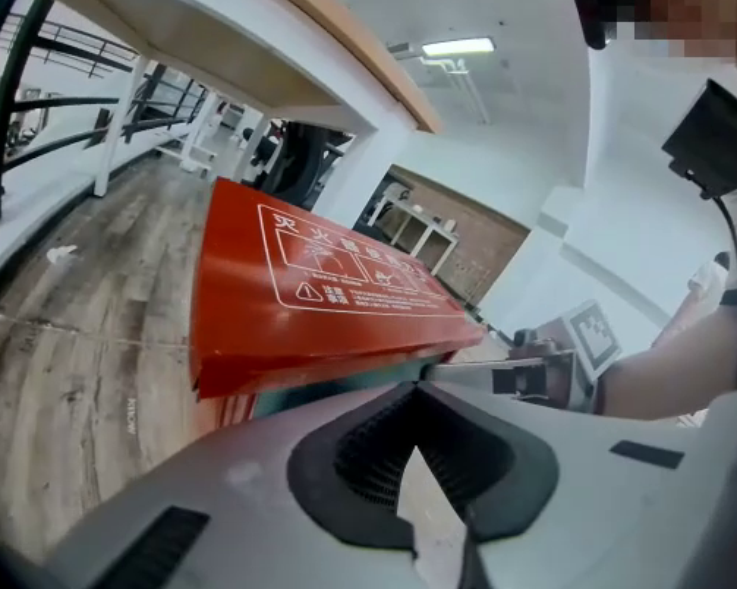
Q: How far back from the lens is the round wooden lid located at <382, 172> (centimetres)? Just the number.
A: not visible
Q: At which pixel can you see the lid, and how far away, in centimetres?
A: <323, 286>, 16.5 cm
